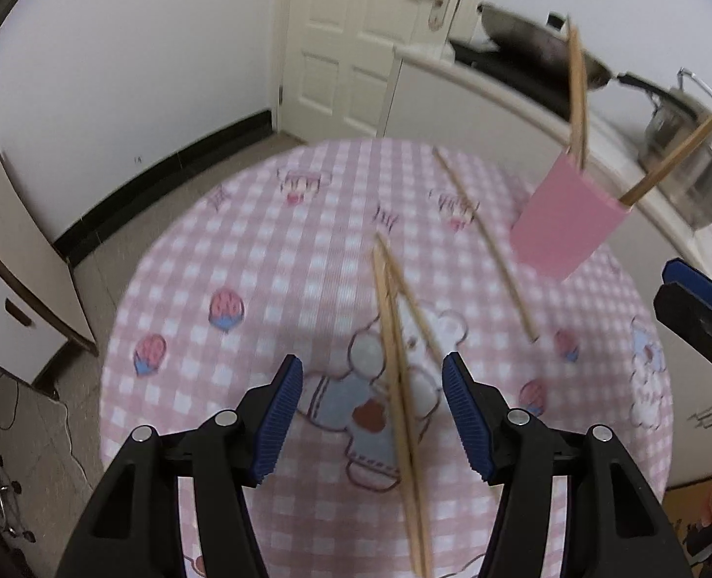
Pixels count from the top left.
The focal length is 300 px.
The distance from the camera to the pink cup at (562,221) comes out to 8 in.
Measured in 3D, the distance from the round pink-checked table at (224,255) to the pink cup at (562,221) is 11 in.
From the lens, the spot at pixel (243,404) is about 3 in away.
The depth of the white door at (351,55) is 38 in.
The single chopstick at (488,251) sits 10 in from the camera.
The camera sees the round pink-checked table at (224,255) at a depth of 9 in.
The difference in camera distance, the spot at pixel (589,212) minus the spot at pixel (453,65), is -9 in.
